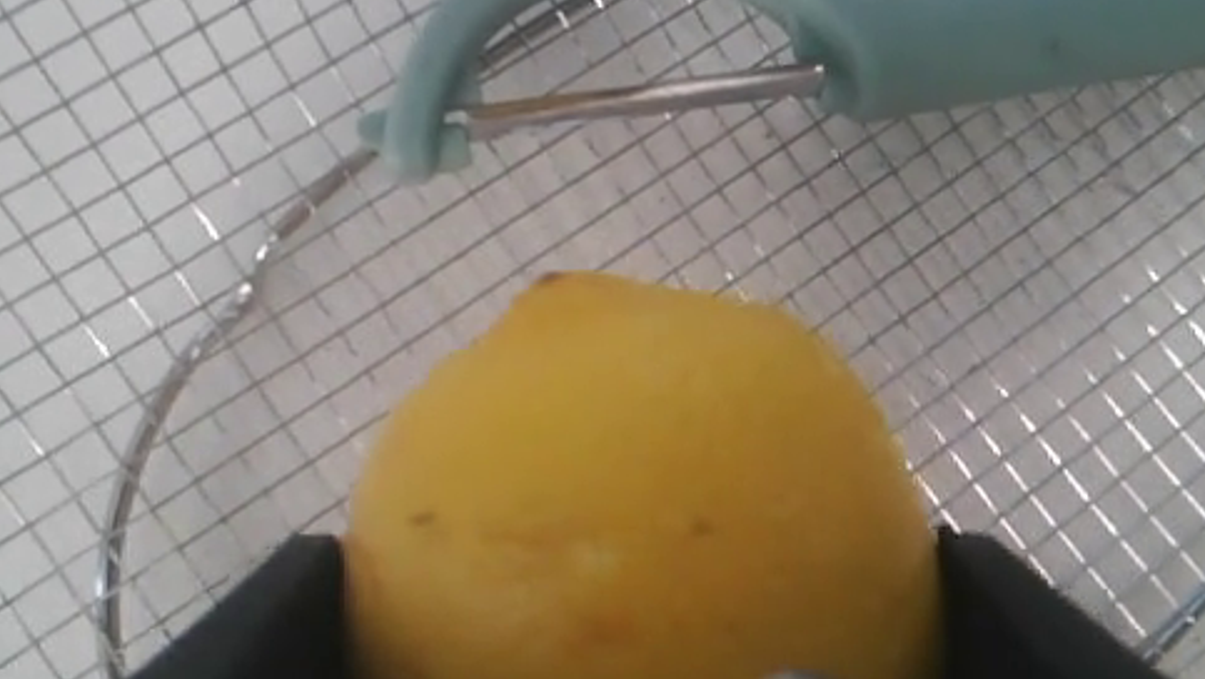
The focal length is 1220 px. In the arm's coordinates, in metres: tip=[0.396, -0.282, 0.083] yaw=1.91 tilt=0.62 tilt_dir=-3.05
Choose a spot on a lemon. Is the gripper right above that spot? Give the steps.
Lemon: pixel (642, 597)
Spot straight below the gripper: (642, 622)
Offset right in the picture ≈ -0.004 m
Offset up in the picture ≈ 0.003 m
Picture right, in the arm's axes = (cos(yaw), sin(yaw)) = (cos(1.91), sin(1.91)) = (-0.333, 0.943)
Picture up, in the arm's axes = (-sin(yaw), cos(yaw)) = (-0.943, -0.333)
Move = offset right × picture right + offset up × picture up = -0.004 × (-0.333, 0.943) + 0.003 × (-0.943, -0.333) = (-0.001, -0.005) m
Goal = tip + move = (0.396, -0.282) + (-0.001, -0.005) = (0.395, -0.287) m
Length of the move = √((-0.001)² + (-0.005)²) = 0.005 m
Lined up (within 0.02 m)? 0.005 < 0.02, so yes
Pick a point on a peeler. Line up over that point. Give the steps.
Peeler: pixel (1031, 16)
Spot straight below the gripper: (642, 622)
Offset right in the picture ≈ 0.059 m
Offset up in the picture ≈ 0.081 m
Picture right, in the arm's axes = (cos(yaw), sin(yaw)) = (cos(1.91), sin(1.91)) = (-0.333, 0.943)
Picture up, in the arm's axes = (-sin(yaw), cos(yaw)) = (-0.943, -0.333)
Move = offset right × picture right + offset up × picture up = 0.059 × (-0.333, 0.943) + 0.081 × (-0.943, -0.333) = (-0.096, 0.029) m
Goal = tip + move = (0.396, -0.282) + (-0.096, 0.029) = (0.300, -0.253) m
Length of the move = √((-0.096)² + 0.029²) = 0.100 m
Lined up before the move (within 0.02 m)? 0.100 ≥ 0.02, so no
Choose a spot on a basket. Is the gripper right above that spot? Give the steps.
Basket: pixel (33, 126)
Spot straight below the gripper: (642, 622)
Offset right in the picture ≈ -0.068 m
Offset up in the picture ≈ 0.057 m
Picture right, in the arm's axes = (cos(yaw), sin(yaw)) = (cos(1.91), sin(1.91)) = (-0.333, 0.943)
Picture up, in the arm's axes = (-sin(yaw), cos(yaw)) = (-0.943, -0.333)
Move = offset right × picture right + offset up × picture up = -0.068 × (-0.333, 0.943) + 0.057 × (-0.943, -0.333) = (-0.031, -0.083) m
Goal = tip + move = (0.396, -0.282) + (-0.031, -0.083) = (0.365, -0.365) m
Length of the move = √((-0.031)² + (-0.083)²) = 0.089 m
Lined up (within 0.02 m)? 0.089 ≥ 0.02, so no
